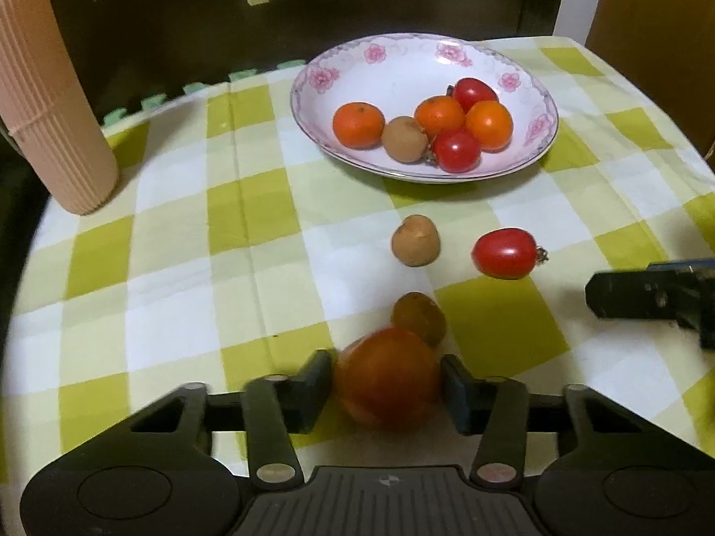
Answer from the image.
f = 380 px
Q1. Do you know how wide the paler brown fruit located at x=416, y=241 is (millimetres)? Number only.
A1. 25

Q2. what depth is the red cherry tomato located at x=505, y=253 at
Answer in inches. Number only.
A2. 7.1

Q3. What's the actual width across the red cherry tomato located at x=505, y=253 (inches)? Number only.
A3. 1.3

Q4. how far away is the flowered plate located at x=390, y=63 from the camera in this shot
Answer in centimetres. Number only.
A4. 27.5

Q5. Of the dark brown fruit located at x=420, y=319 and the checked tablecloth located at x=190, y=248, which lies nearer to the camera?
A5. dark brown fruit

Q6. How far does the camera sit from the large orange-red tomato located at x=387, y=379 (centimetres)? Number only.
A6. 12.5

